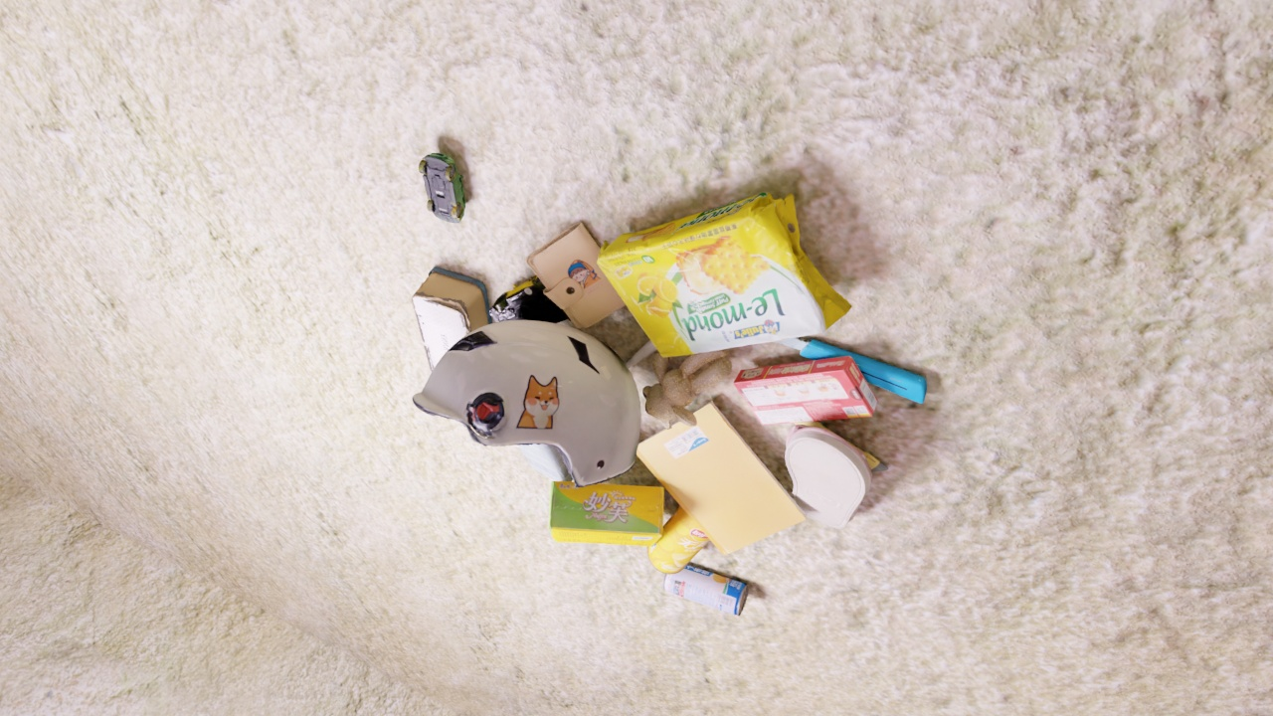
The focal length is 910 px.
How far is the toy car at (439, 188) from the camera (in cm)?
106.2
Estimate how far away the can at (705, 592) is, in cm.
150.3
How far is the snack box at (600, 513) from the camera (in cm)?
132.2
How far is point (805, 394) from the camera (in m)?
1.04
